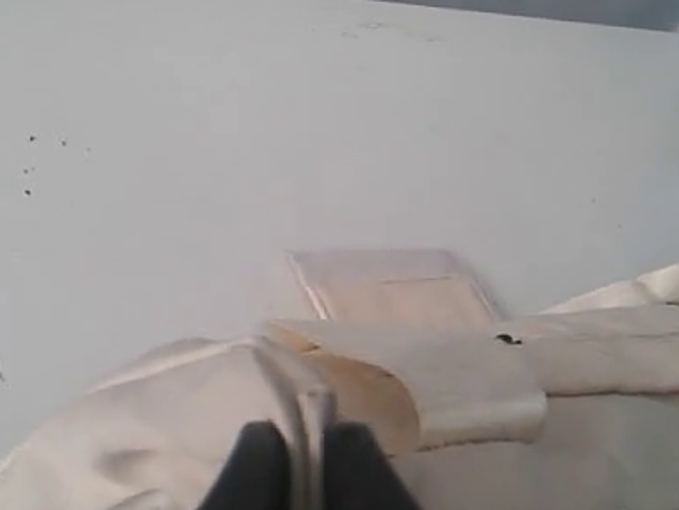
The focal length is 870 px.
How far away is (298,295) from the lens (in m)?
0.44

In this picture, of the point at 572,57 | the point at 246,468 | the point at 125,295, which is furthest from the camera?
the point at 572,57

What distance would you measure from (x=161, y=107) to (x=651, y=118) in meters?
0.41

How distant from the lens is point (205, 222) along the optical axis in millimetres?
446

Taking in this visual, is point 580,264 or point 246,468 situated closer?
point 246,468

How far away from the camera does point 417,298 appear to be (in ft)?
1.53

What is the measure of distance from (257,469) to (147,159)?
0.38 m

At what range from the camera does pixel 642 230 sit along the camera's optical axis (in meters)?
0.59

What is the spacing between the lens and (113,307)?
1.273ft

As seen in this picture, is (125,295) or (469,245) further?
(469,245)

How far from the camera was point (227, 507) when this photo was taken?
9.3 cm

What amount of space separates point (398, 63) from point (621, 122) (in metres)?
0.18

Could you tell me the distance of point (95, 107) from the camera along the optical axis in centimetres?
47.3

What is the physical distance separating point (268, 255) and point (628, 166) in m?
0.32

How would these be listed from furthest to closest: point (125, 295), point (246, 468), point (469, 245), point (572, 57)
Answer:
point (572, 57), point (469, 245), point (125, 295), point (246, 468)

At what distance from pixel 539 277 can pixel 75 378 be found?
279mm

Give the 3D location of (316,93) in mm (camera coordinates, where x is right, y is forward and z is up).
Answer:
(-15, 561, 103)

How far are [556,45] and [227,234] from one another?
408 millimetres

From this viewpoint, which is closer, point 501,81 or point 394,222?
point 394,222

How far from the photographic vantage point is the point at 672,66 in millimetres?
787

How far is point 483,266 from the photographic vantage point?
50.5 cm

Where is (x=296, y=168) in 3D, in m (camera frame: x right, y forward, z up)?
(-0.025, 0.502, 0.050)

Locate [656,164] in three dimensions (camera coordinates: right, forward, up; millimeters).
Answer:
(231, 658, 66)
